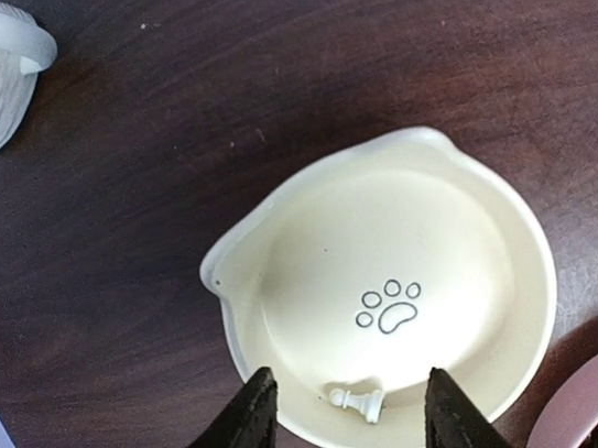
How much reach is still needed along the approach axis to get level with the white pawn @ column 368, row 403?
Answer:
0.032 m
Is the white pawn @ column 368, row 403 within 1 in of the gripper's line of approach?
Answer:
no
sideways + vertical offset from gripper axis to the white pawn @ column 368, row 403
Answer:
right 0.007 m; down 0.057 m
